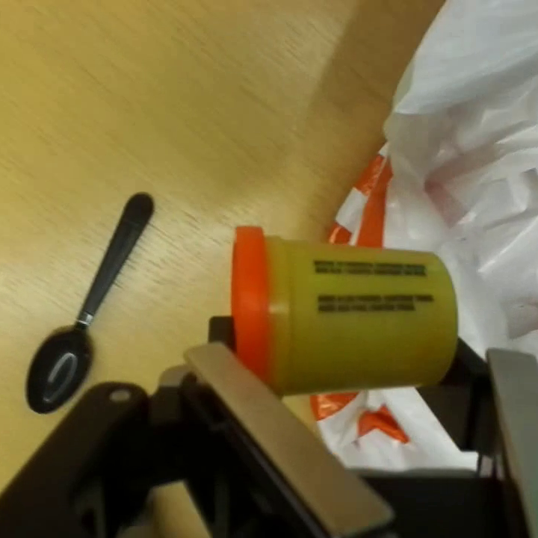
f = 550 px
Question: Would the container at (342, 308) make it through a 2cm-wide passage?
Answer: No

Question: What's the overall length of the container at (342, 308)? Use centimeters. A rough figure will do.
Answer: 6

